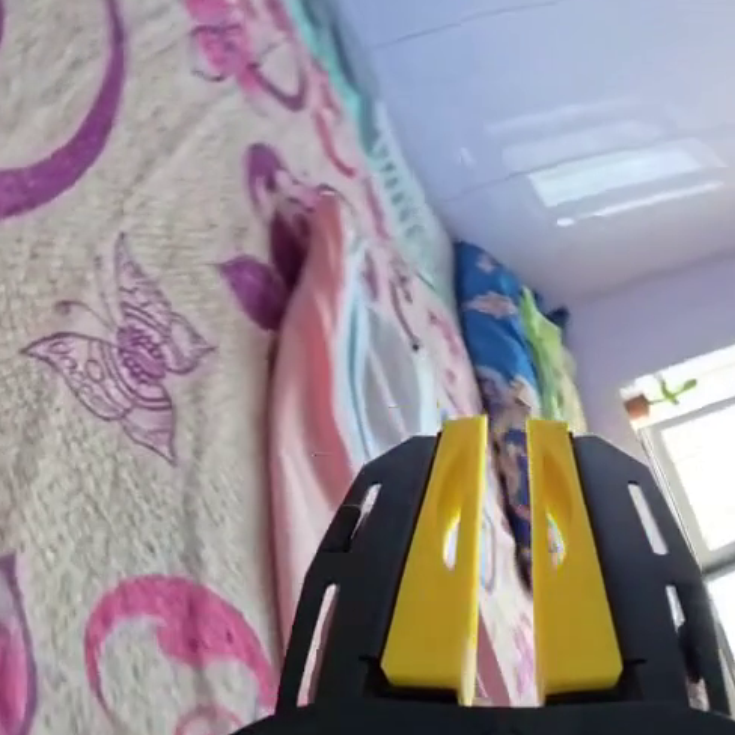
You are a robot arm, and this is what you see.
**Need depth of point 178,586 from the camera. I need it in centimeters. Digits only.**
14.9

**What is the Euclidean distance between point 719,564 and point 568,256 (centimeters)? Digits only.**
137.7

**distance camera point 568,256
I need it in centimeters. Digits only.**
155.3

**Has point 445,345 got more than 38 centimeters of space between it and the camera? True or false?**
true

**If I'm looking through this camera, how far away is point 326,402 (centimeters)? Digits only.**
27.7

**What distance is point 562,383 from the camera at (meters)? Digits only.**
1.195

